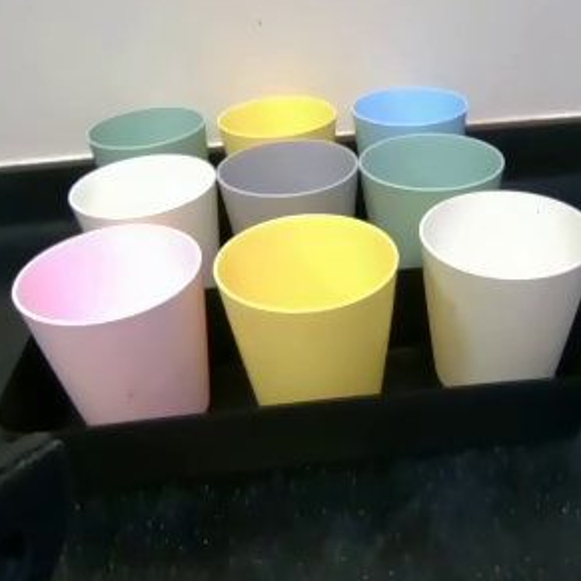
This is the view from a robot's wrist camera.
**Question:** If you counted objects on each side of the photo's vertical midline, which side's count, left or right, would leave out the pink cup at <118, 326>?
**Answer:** right

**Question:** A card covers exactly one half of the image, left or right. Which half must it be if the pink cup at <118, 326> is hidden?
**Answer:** left

